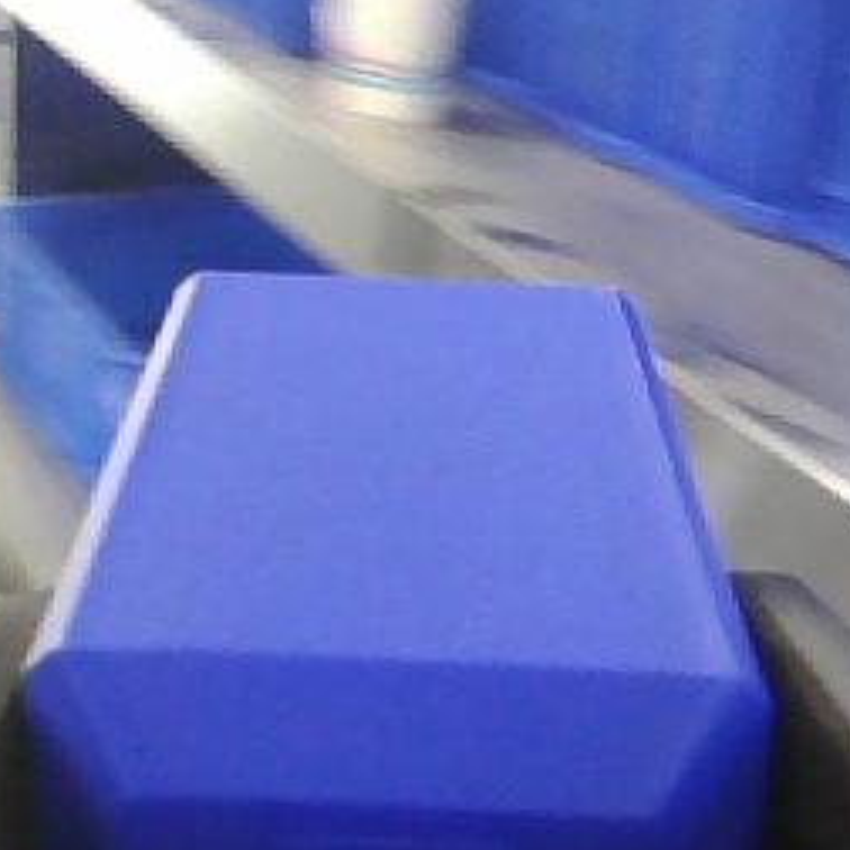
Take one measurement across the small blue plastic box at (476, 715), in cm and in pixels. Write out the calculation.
True span ~ 4.4 cm
Edges: (28, 715), (770, 715)
Span in pixels = 770 - 28 = 742 px
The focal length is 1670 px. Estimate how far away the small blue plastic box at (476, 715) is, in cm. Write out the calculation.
Distance from the camera = focal length * true span / span in pixels = 1670 * 4.4 / 742 = 9.9 cm
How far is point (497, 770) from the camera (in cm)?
9.2
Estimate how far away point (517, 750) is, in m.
0.09
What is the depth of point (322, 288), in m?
0.15
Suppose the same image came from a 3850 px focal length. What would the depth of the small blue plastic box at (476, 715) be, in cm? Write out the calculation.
Distance from the camera = focal length * true span / span in pixels = 3850 * 4.4 / 742 = 22.8 cm
